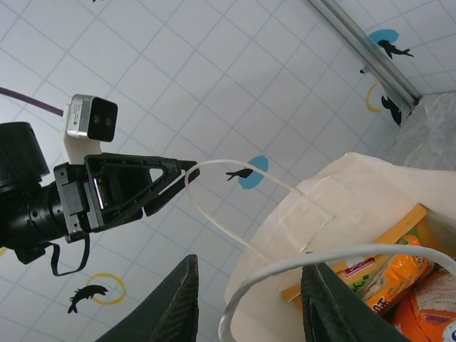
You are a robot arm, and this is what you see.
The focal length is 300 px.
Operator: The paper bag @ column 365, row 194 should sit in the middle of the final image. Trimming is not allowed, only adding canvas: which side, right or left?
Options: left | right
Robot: right
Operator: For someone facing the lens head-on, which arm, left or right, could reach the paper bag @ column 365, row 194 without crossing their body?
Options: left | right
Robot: left
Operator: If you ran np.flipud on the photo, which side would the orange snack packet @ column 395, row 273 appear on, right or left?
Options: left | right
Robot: right
